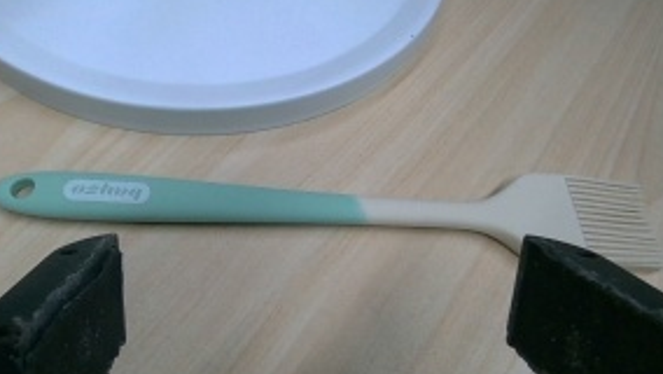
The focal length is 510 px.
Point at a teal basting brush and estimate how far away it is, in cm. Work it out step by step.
Pixel: (304, 202)
Edges: (35, 173), (651, 227)
Size in pixels = sqrt((651 - 35)**2 + (227 - 173)**2) = 618 px
True size ~ 19.2 cm
Distance = focal length * true size / size in pixels = 510 * 19.2 / 618 = 15.8 cm
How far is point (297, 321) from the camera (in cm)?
14.1
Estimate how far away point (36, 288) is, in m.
0.073
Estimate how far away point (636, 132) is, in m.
0.186
